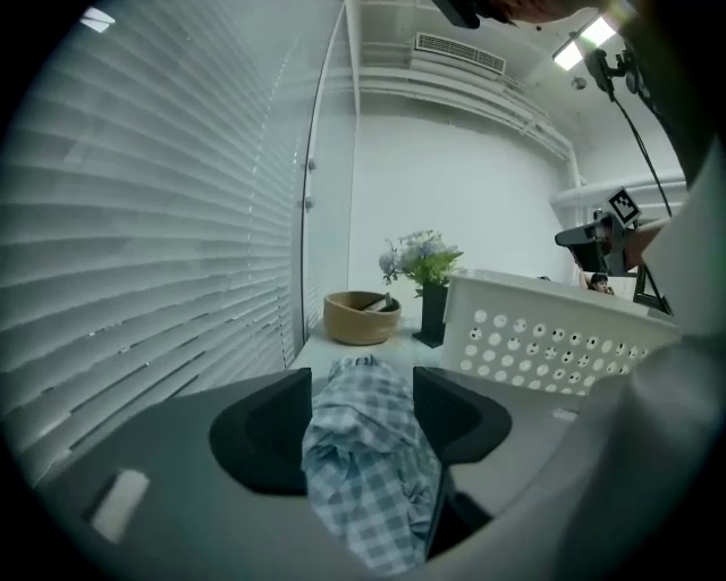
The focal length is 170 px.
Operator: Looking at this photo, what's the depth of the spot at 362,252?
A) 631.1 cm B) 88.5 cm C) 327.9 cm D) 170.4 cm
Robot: D
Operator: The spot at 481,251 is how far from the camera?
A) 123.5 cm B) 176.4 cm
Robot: B
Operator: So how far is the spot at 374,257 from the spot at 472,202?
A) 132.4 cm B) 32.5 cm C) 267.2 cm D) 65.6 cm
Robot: A
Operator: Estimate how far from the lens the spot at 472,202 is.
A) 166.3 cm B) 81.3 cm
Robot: A
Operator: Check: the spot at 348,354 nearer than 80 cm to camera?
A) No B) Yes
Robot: B
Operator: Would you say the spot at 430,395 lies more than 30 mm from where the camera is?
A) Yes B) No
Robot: A
